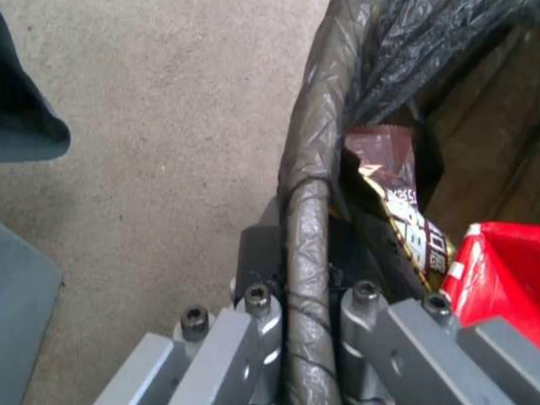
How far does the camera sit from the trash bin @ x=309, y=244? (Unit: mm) Approximately 107 mm.
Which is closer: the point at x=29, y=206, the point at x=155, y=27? The point at x=29, y=206 is nearer the lens.
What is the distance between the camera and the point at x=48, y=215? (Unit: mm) Looks like 358 mm.
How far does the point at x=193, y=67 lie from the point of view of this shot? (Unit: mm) 426 mm, roughly.
